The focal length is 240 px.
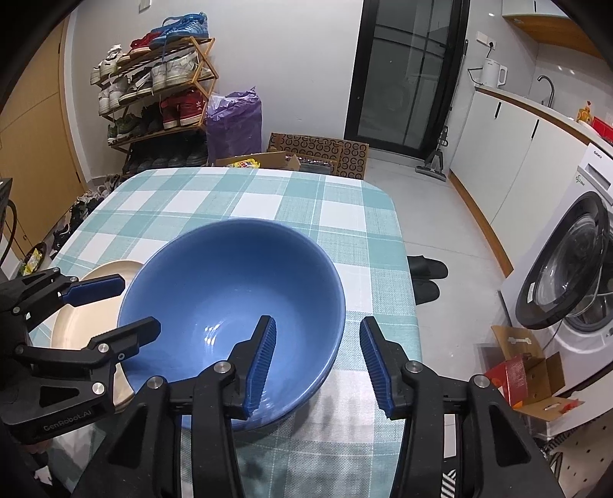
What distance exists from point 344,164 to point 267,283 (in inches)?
40.37

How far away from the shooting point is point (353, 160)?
1076mm

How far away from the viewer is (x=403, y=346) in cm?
24.3

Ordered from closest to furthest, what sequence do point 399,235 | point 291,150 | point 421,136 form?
point 399,235, point 291,150, point 421,136

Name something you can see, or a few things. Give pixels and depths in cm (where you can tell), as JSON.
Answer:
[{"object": "teal checked cloth", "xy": [268, 199], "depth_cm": 40.9}, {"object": "purple bag", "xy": [234, 119], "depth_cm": 74.0}, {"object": "shoe rack", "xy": [153, 92]}]

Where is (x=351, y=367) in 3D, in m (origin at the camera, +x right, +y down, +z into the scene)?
(0.035, 0.104, 0.224)

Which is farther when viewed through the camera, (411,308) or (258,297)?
(411,308)

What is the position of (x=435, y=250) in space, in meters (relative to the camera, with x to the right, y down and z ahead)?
(0.570, -0.071, 1.039)

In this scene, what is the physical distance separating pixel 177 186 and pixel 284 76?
81.8cm

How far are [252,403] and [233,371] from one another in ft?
0.044

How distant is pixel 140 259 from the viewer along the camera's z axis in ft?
0.946

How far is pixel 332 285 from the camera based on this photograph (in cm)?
15.8

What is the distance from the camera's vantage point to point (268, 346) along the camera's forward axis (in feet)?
0.338

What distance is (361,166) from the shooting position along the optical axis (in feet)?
3.577

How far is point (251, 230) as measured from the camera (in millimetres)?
199

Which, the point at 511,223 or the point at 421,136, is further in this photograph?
the point at 421,136

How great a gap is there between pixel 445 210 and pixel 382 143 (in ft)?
2.479

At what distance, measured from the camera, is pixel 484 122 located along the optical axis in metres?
1.077
